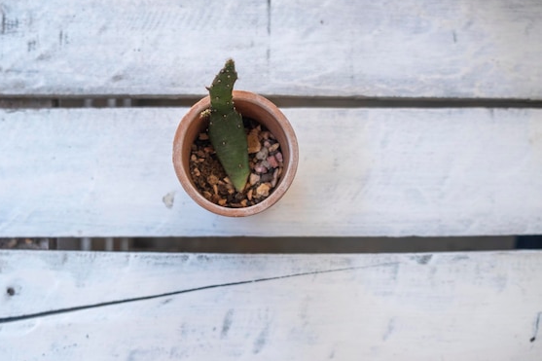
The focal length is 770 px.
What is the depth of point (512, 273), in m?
0.588
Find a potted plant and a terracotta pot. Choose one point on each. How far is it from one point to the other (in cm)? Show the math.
Potted plant: at (234, 149), depth ≈ 51.7 cm
Terracotta pot: at (248, 111), depth ≈ 53.9 cm
Gap across the image ≈ 2.9 cm
Depth gap = 53.9 − 51.7 = 2.2 cm
Straight-line distance = √(gap across the image² + depth gap²) = √(2.9² + 2.2²) = 3.6 cm
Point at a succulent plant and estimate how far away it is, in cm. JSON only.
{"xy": [228, 127], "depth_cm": 50.9}
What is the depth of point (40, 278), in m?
0.581
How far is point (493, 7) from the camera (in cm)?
58.8
